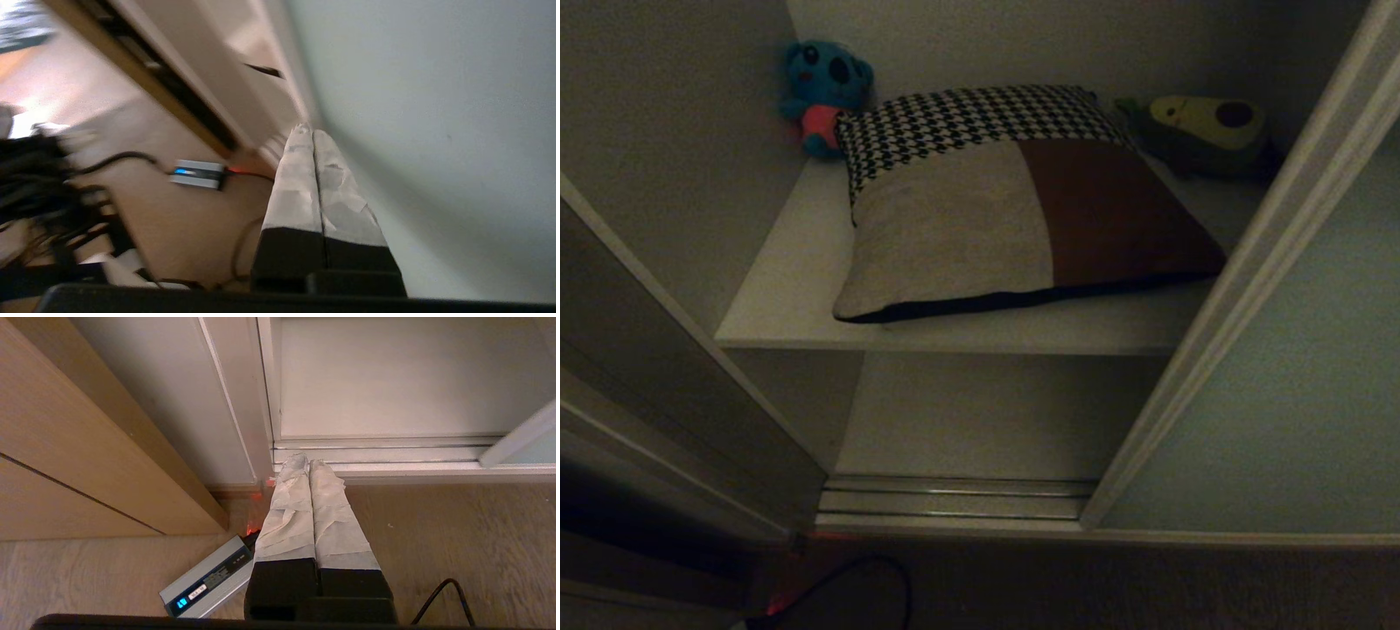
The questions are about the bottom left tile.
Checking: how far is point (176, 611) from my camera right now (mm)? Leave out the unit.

540

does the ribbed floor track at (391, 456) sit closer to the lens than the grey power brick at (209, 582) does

No.

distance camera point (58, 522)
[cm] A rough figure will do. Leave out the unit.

56

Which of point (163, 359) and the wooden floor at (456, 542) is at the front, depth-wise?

point (163, 359)

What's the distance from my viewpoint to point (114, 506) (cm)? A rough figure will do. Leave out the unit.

49

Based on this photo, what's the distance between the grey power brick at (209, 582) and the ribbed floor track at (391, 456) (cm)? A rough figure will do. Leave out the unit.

50

